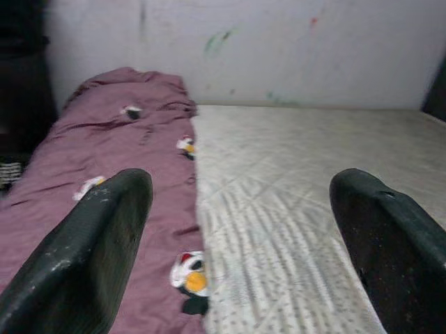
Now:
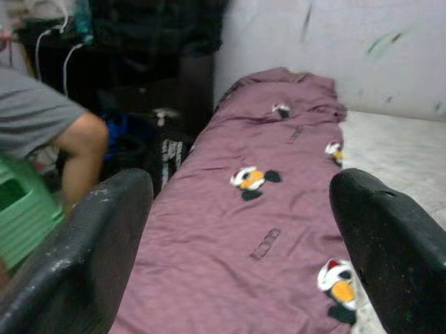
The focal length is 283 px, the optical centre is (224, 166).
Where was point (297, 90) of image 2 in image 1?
[146, 90]
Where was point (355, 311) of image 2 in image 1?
[207, 297]
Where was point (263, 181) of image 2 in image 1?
hidden
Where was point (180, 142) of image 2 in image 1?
[15, 164]
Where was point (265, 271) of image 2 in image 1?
hidden
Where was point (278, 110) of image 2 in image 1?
[127, 112]
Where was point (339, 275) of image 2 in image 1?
[191, 267]
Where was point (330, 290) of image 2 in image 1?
[183, 285]
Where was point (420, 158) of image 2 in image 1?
[260, 140]
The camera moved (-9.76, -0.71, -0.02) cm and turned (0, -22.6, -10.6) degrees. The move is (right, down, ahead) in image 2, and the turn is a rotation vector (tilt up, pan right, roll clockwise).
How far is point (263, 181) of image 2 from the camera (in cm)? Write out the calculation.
Same point in image 1: hidden, so can't triangulate
Depth ~ 74.3 cm
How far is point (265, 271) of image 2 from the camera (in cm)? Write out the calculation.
Same point in image 1: hidden, so can't triangulate
Depth ~ 50.7 cm
